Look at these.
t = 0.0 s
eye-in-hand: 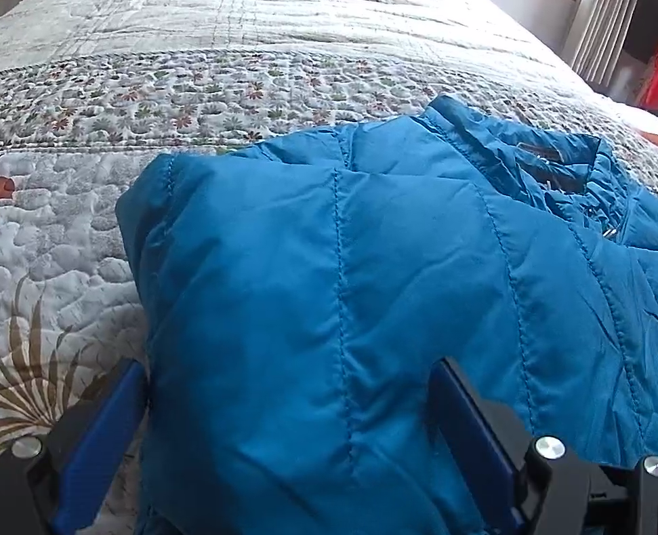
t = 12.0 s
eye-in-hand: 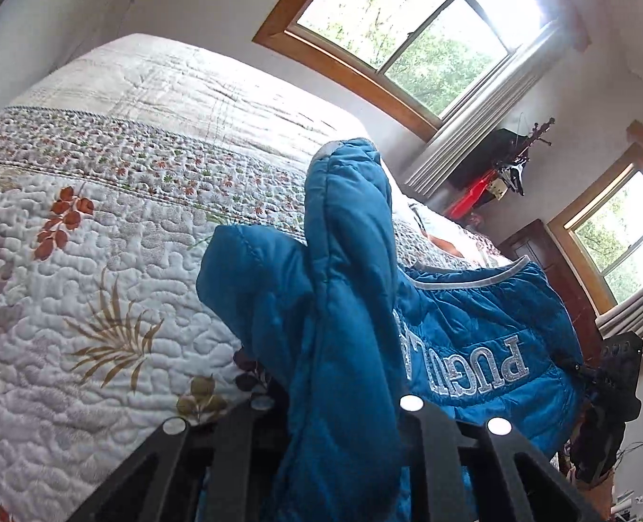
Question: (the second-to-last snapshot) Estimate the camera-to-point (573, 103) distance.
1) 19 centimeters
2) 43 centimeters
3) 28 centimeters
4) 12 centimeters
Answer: 2

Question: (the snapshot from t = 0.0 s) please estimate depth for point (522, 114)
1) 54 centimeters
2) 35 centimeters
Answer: 2

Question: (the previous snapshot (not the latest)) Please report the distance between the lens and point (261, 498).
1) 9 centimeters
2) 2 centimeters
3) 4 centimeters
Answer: 1

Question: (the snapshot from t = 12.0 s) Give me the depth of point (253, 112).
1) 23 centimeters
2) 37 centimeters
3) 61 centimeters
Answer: 3

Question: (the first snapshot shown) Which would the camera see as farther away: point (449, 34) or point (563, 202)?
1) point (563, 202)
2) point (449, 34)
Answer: 2

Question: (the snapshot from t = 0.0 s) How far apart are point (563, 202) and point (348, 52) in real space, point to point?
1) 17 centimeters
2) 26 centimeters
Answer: 2

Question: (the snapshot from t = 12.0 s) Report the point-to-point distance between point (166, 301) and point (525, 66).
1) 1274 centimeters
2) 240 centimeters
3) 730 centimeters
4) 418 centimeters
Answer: 2

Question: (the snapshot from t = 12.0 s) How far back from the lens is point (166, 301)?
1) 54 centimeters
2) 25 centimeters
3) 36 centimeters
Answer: 2

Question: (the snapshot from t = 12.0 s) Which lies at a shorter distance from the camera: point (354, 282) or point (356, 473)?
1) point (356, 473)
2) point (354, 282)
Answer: 1

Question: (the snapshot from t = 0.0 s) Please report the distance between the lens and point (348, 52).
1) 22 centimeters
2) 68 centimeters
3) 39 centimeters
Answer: 3

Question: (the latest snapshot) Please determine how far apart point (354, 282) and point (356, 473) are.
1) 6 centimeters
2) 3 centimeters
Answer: 1

